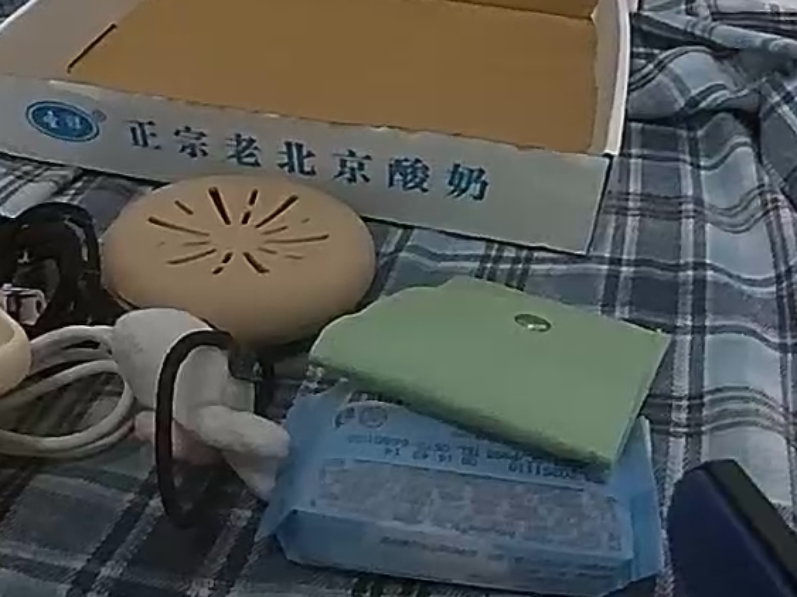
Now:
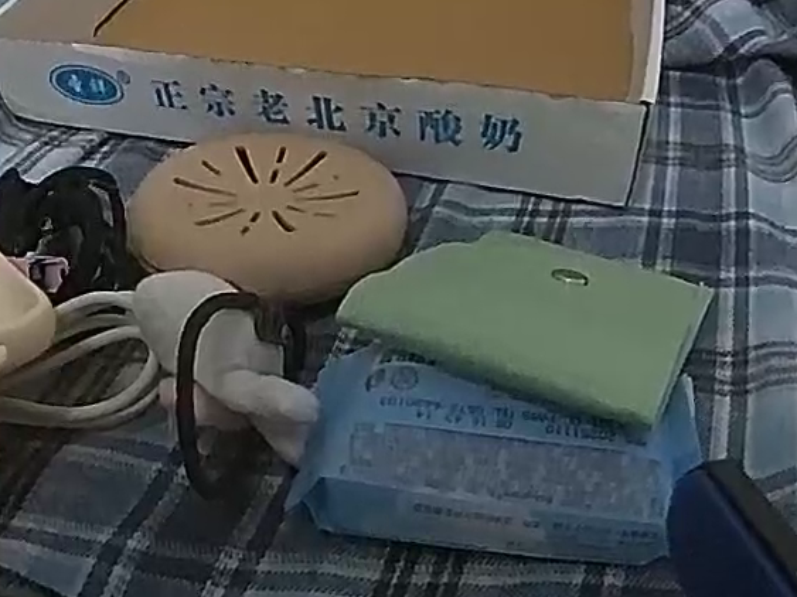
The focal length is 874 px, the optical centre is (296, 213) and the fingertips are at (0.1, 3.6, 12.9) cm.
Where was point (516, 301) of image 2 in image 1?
[481, 344]
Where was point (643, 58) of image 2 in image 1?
[607, 110]
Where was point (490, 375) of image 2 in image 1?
[455, 415]
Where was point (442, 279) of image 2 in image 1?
[410, 322]
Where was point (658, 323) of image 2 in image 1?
[618, 367]
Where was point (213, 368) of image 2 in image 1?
[188, 403]
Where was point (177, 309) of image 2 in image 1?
[155, 344]
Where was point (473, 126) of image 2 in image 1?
[440, 174]
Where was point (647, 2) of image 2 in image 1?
[612, 55]
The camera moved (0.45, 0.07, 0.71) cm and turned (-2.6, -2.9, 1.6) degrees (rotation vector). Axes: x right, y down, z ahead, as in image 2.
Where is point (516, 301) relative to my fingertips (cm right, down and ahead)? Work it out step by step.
Same point in image 1: (481, 344)
Lens distortion: too large to triangulate
Depth: about 18.9 cm
Right of the camera: about 4.9 cm
Down from the camera: about 2.0 cm
Offset = (right, down, depth) - fingertips = (4.9, 2.0, 18.9) - (0.1, 3.6, 12.9) = (4.8, -1.6, 6.0) cm
Between the fingers? no
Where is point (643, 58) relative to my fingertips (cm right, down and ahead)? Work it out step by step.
Same point in image 1: (607, 110)
Lens distortion: too large to triangulate
Depth: about 26.2 cm
Right of the camera: about 11.2 cm
Down from the camera: about -5.0 cm
Offset = (right, down, depth) - fingertips = (11.2, -5.0, 26.2) - (0.1, 3.6, 12.9) = (11.1, -8.6, 13.3) cm
Between the fingers? no
